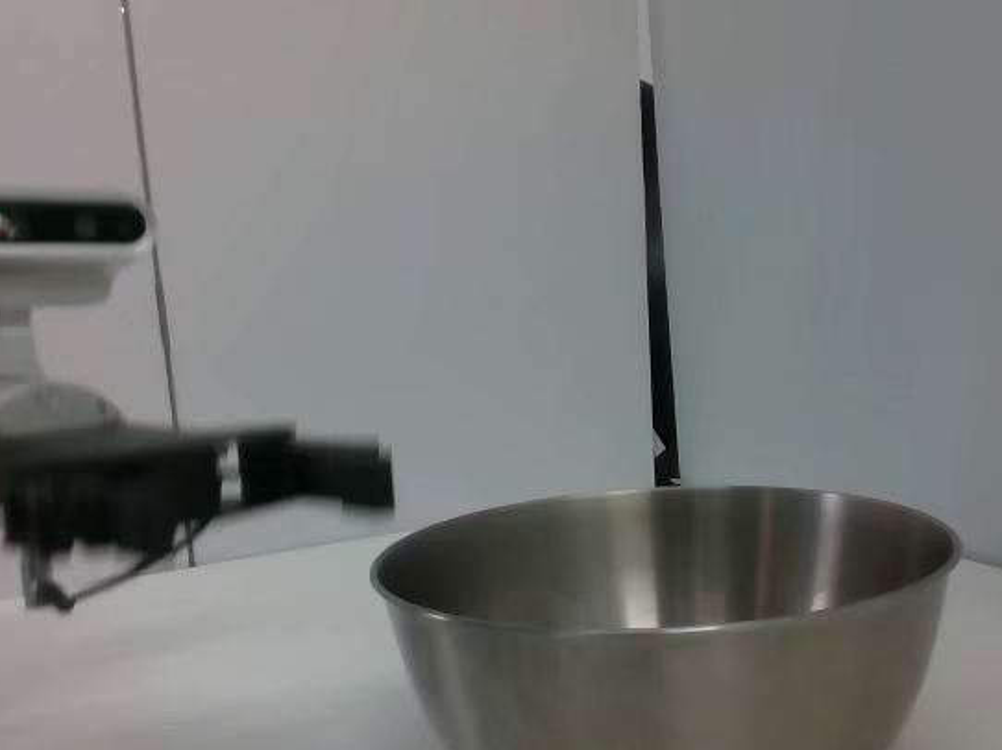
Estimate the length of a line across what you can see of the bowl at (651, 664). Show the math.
Physical span ≈ 17.6 cm
Opposite edges: (405, 663), (927, 663)
Span in the image = 927 − 405 = 522 px
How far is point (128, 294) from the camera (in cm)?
78.7
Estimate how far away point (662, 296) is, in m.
0.988
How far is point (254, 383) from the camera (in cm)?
83.7
